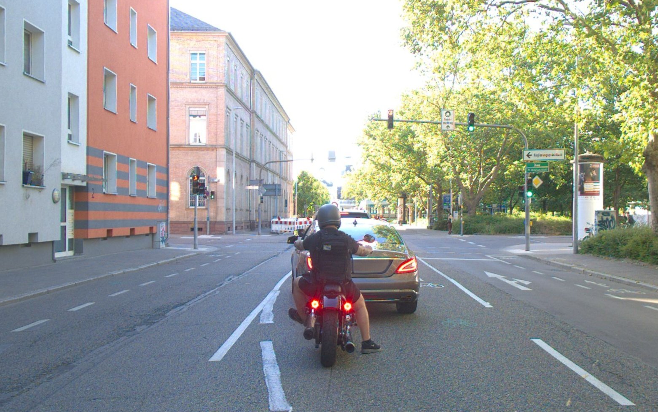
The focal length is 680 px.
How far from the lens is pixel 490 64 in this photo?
93.7 feet

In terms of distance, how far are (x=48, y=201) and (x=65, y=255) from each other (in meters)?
2.76

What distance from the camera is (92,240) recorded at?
23.0 meters

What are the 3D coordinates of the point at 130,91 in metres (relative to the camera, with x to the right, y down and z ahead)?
(-7.52, -4.14, 26.31)

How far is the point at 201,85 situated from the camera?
48688 millimetres

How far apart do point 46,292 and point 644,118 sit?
16683 mm

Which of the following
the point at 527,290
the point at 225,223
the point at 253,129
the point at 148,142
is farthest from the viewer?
the point at 253,129

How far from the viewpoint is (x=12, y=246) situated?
17.7m

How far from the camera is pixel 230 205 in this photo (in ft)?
168

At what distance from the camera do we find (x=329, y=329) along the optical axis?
22.2 ft

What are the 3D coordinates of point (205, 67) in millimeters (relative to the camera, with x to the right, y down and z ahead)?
(-8694, -9314, 48829)

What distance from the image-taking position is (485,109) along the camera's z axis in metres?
48.8

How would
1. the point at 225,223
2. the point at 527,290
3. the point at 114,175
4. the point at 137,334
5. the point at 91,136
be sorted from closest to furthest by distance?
the point at 137,334, the point at 527,290, the point at 91,136, the point at 114,175, the point at 225,223

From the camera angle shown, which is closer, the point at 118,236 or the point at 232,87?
the point at 118,236

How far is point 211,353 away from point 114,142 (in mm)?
18366

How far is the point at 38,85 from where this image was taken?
1878cm

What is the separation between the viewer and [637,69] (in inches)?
718

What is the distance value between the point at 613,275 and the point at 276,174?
62042 mm

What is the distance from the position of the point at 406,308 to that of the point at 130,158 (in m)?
18.4

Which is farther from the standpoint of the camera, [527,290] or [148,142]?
[148,142]

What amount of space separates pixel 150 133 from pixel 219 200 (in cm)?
1973

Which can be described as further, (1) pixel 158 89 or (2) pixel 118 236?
(1) pixel 158 89

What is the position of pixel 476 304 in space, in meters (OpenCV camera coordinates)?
(2.54, 1.62, 11.58)
